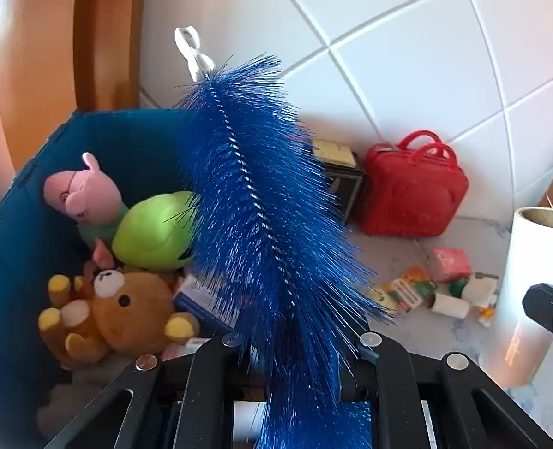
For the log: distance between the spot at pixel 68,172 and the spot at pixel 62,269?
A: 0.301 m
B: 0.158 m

B

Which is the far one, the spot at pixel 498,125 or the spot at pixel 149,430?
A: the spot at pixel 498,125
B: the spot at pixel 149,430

A

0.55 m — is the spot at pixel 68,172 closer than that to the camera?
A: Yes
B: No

A

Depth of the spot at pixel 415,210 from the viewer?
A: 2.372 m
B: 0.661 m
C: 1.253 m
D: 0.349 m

B

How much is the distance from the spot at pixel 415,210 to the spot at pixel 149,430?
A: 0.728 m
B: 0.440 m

A

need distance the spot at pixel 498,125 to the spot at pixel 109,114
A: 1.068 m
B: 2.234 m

A

